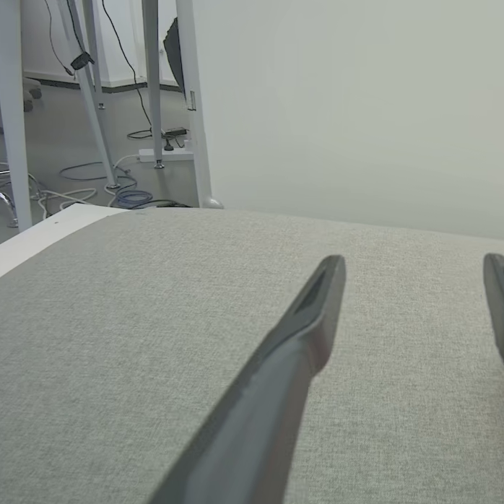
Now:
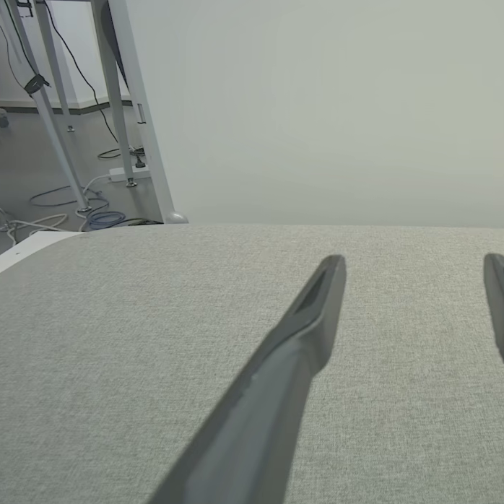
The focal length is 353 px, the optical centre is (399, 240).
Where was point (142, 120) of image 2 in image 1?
[193, 107]
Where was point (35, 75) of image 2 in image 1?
[82, 53]
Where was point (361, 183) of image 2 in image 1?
[394, 186]
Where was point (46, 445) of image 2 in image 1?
[129, 402]
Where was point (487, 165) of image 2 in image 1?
out of view
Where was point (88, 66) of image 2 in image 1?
[123, 47]
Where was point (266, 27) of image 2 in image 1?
[323, 30]
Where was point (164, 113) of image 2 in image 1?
[215, 102]
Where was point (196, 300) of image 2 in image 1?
[255, 283]
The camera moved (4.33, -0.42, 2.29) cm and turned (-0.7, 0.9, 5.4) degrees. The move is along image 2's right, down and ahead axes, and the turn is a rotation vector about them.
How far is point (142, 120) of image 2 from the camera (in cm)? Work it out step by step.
Match in image 1: (193, 107)
Lens distortion: too large to triangulate
Depth by eye ~ 62.1 cm
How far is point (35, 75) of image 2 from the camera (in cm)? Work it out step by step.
Match in image 1: (82, 53)
Lens distortion: too large to triangulate
Depth by eye ~ 93.7 cm
